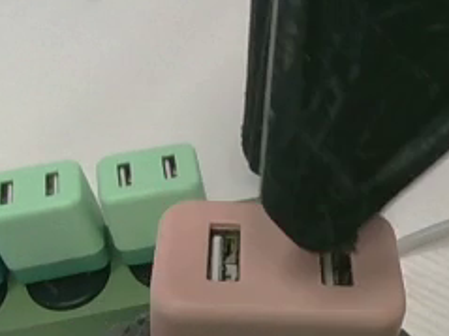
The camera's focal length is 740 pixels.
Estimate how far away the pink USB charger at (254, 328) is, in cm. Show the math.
Actual size ≈ 3.9 cm
Edge pixels: (151, 324), (399, 334)
Apparent size = sqrt((399 - 151)^2 + (334 - 324)^2) = 248 px
Distance = focal length * actual size / apparent size = 740 * 3.9 / 248 = 11.6 cm
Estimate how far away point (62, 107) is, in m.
0.414
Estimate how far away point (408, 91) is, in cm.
9.3
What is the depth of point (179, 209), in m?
0.123
